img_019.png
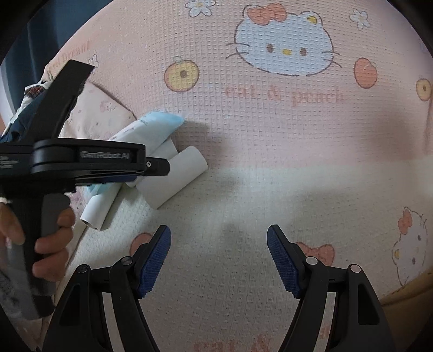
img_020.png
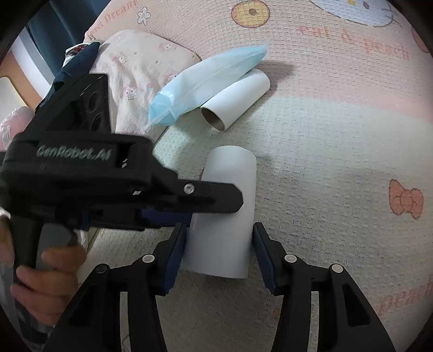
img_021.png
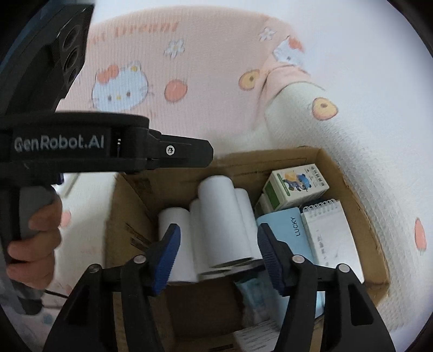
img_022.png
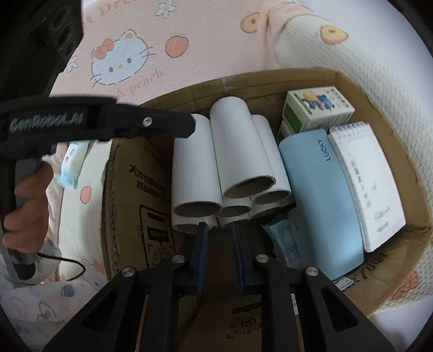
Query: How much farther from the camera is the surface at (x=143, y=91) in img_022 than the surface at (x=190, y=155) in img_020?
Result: 19.0cm.
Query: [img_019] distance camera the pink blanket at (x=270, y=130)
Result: 25.9cm.
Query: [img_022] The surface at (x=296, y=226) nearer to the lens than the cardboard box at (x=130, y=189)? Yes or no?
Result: No.
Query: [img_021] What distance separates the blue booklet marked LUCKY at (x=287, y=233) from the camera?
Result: 17.1cm.
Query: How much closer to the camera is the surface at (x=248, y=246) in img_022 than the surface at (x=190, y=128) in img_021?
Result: 39.2cm.
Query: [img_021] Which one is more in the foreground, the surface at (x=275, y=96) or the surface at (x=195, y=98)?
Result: The surface at (x=275, y=96).
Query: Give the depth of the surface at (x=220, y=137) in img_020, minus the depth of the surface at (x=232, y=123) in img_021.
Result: -28.6cm.
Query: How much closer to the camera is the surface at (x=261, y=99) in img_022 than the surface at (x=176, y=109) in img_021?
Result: 24.9cm.
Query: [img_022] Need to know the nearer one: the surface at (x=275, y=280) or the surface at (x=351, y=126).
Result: The surface at (x=275, y=280).
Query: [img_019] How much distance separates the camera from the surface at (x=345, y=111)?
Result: 21.9cm.
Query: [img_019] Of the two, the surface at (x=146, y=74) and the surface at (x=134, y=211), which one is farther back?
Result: The surface at (x=146, y=74).
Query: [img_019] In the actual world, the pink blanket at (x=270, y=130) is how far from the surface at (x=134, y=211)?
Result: 25.1cm.
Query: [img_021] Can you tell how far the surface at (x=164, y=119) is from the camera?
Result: 44.2cm.
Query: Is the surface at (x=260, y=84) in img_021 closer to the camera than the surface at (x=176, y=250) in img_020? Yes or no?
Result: No.
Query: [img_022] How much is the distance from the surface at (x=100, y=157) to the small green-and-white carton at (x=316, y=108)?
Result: 51.4cm.
